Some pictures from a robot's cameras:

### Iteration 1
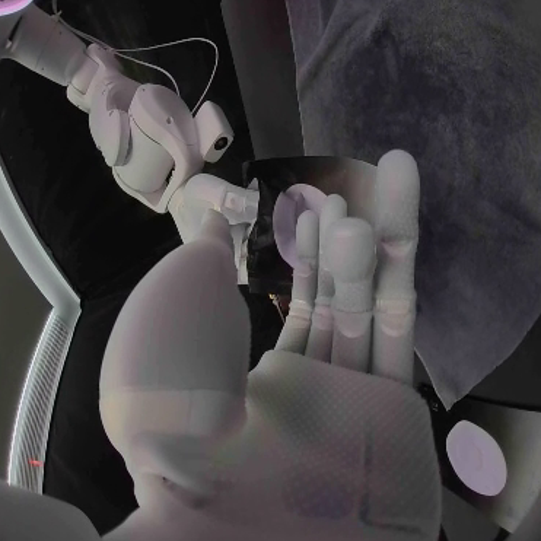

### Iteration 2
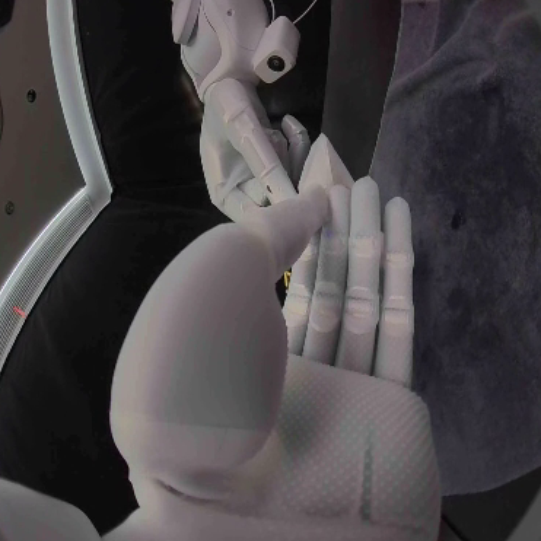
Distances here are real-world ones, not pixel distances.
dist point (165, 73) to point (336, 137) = 1.078 m
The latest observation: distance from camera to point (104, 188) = 1.206 m
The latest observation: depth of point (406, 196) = 0.182 m
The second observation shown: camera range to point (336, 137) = 0.433 m
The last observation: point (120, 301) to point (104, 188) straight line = 0.920 m
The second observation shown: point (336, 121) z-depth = 0.427 m
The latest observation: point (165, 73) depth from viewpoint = 0.823 m
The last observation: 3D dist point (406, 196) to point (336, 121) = 0.339 m
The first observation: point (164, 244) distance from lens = 1.224 m
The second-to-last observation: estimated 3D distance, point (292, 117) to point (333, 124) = 0.118 m
